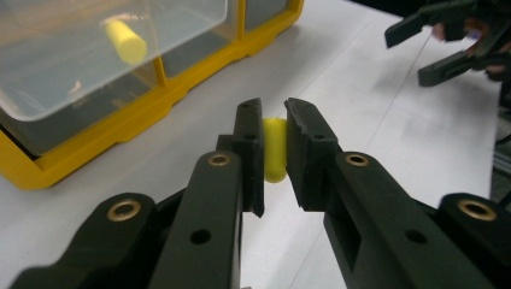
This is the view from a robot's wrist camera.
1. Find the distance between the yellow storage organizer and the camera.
328 mm.
